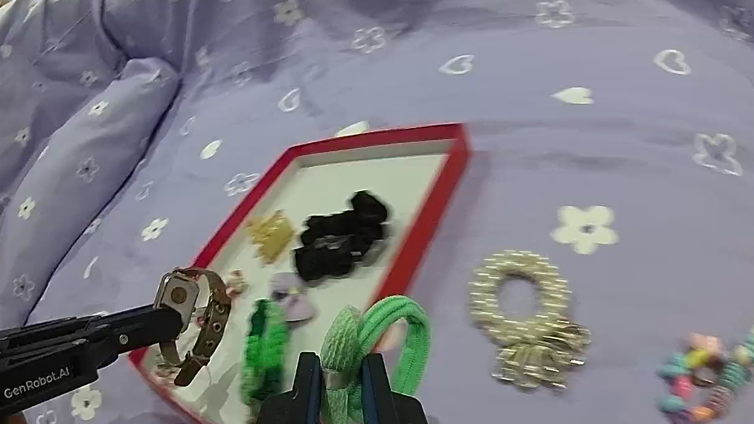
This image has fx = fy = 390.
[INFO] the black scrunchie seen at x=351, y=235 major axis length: 0.078m.
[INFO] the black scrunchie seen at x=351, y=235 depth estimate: 0.273m.
